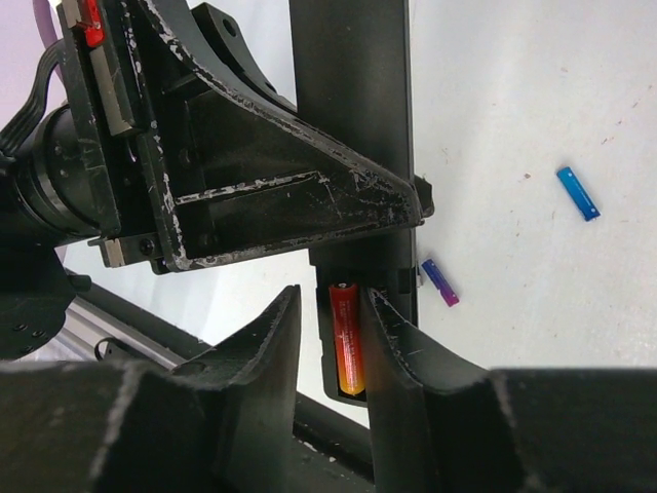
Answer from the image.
Give the range difference of the point at <59, 338> relative to the purple battery near <440, 283>.
[1] 0.17 m
[2] 0.25 m
-> [2]
